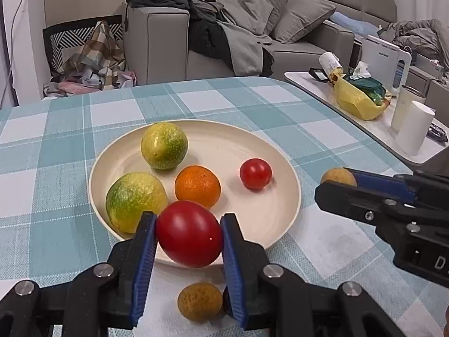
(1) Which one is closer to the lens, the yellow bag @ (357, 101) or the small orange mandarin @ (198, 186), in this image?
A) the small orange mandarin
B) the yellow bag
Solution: A) the small orange mandarin
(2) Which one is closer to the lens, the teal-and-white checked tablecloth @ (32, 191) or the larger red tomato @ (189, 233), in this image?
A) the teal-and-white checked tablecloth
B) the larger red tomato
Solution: B) the larger red tomato
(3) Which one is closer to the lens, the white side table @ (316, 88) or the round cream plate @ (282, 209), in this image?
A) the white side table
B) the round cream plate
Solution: B) the round cream plate
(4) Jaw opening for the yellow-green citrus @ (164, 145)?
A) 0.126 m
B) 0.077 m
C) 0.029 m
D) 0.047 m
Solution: D) 0.047 m
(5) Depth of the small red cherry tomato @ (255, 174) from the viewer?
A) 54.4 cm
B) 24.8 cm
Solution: B) 24.8 cm
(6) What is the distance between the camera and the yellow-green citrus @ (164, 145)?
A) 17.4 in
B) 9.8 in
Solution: B) 9.8 in
